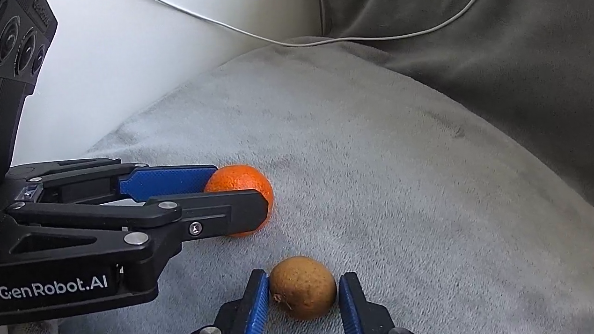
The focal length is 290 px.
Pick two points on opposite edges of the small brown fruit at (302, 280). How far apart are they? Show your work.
Physical span ≈ 2.8 cm
Opposite edges: (301, 255), (305, 320)
Apparent span = √((305 − 301)² + (320 − 255)²) = 65 px
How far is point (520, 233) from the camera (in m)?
0.130
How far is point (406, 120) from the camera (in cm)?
19.0
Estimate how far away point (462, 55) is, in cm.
19.4
